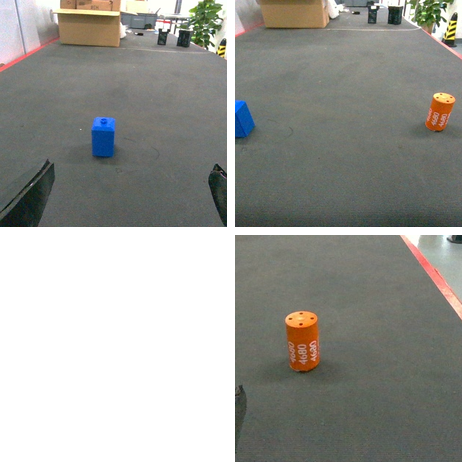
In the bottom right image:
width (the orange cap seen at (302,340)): 1.7 inches
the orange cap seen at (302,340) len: 3.4 inches
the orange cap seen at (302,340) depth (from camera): 15.7 inches
